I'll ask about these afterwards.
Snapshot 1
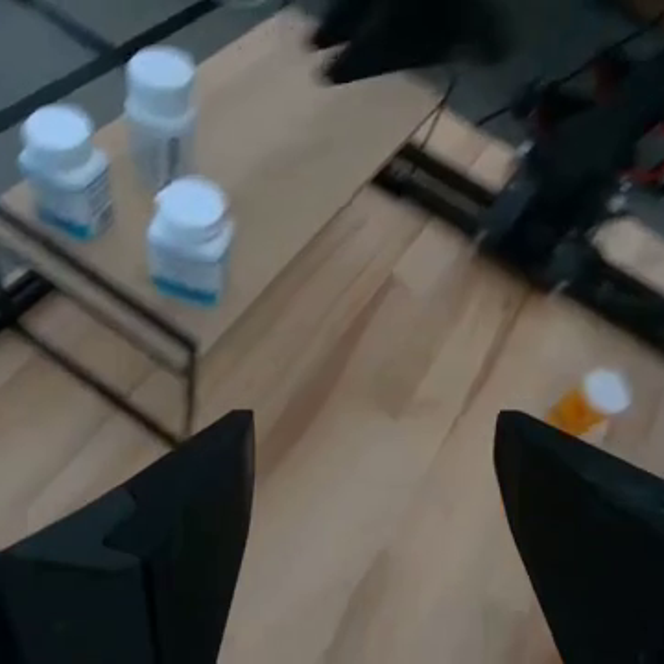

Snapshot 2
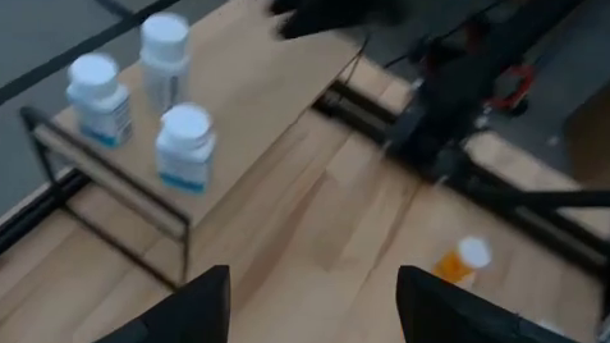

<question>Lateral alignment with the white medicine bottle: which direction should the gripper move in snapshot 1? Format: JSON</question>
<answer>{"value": "left"}</answer>
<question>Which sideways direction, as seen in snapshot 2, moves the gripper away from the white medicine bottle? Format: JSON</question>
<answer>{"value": "right"}</answer>
